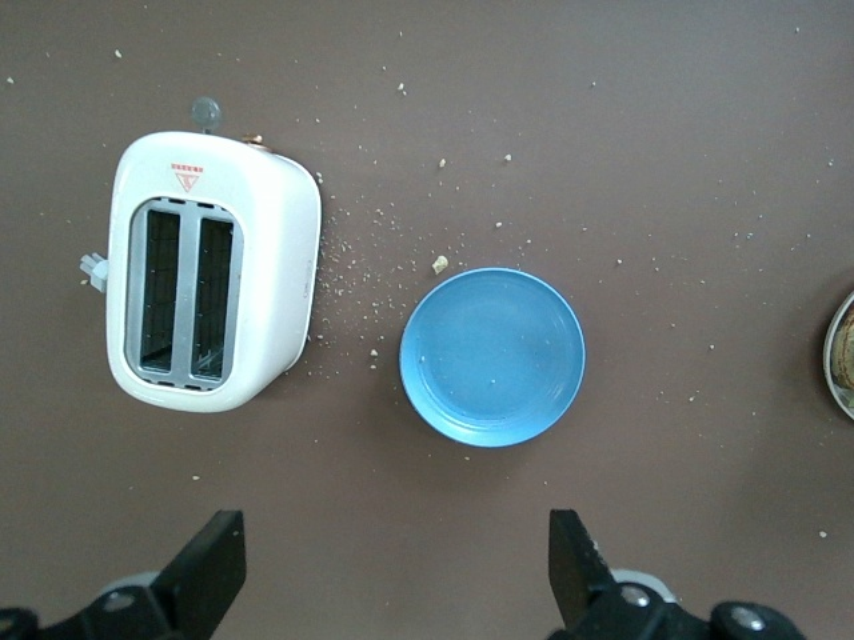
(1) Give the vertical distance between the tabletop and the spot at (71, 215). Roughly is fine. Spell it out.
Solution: Zero centimetres.
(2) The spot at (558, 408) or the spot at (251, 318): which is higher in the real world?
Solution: The spot at (251, 318).
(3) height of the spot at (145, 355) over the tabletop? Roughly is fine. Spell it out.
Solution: Fifteen centimetres.
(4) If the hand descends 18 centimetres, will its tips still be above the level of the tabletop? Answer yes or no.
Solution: Yes.
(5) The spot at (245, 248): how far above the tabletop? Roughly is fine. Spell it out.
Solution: Sixteen centimetres.
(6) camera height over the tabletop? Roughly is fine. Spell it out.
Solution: Fifty-six centimetres.
